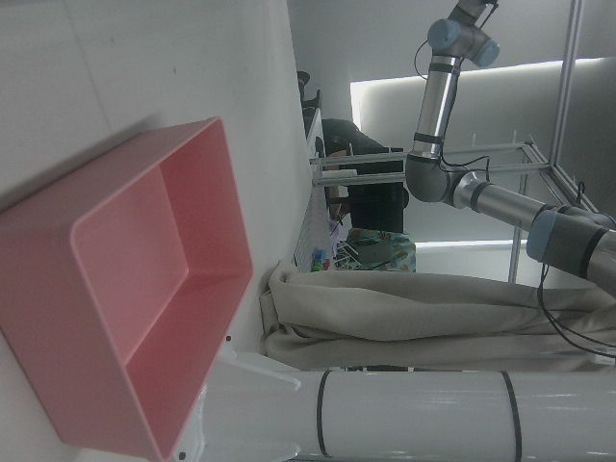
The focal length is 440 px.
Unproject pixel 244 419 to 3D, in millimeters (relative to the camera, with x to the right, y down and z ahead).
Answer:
(-95, 277, 647)

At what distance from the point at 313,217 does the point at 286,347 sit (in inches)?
33.41

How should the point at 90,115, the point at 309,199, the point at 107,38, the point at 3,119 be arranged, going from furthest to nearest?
1. the point at 309,199
2. the point at 107,38
3. the point at 90,115
4. the point at 3,119

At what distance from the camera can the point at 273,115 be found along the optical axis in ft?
4.088

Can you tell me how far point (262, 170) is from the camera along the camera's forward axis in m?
1.099

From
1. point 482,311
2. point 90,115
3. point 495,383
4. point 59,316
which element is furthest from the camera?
point 482,311

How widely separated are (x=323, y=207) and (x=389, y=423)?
1553 mm

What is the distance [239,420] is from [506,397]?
0.375 m

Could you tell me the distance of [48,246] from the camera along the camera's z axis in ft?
0.954

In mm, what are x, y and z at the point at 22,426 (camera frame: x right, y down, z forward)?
(-235, 162, 360)

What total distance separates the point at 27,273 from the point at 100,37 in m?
0.305

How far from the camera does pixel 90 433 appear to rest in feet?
1.255

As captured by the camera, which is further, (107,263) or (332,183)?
(332,183)

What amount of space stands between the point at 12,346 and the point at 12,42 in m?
0.252

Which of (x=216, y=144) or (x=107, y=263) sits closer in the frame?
(x=107, y=263)

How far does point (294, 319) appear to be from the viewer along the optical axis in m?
1.009

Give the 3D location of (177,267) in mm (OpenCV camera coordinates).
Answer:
(-191, 55, 640)

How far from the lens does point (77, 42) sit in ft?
1.480

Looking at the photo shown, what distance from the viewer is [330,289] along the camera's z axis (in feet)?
3.289

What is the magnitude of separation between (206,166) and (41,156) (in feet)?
0.717

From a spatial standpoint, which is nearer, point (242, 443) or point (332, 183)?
point (242, 443)

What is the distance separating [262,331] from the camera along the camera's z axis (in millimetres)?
1033

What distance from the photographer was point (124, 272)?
0.512 m
